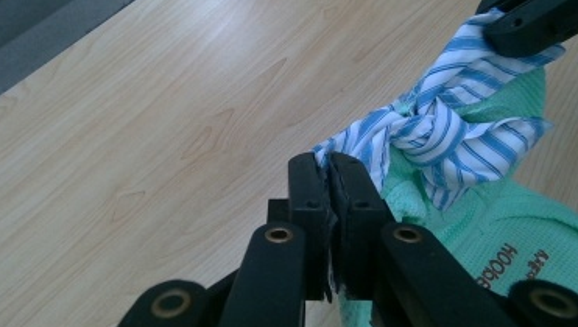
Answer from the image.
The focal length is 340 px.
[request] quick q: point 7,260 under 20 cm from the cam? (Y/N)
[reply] N.
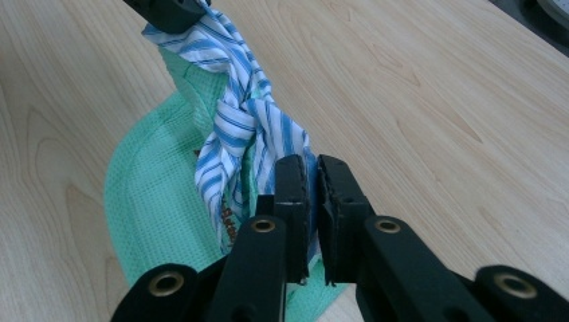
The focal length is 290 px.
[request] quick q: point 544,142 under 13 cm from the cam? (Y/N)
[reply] N.
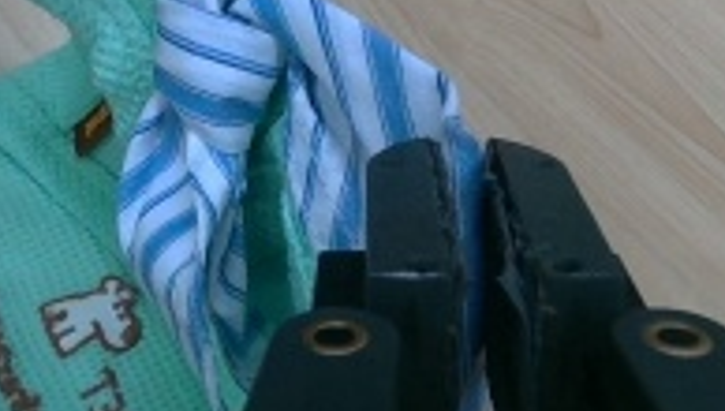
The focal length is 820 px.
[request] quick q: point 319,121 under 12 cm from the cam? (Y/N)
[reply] Y.
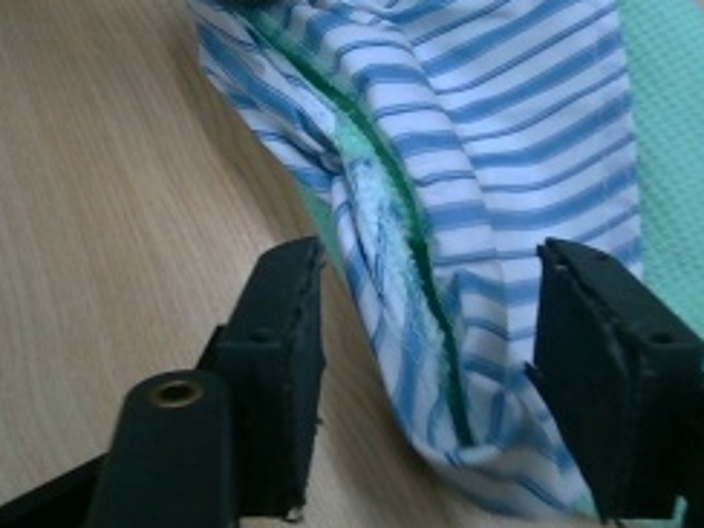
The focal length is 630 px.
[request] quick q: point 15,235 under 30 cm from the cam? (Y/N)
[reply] Y.
